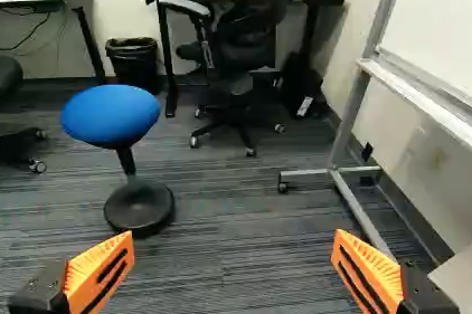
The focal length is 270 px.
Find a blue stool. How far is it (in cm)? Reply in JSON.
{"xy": [109, 116], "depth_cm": 82.8}
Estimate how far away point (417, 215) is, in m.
1.175
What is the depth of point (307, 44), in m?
2.121
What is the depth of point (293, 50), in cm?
225.4
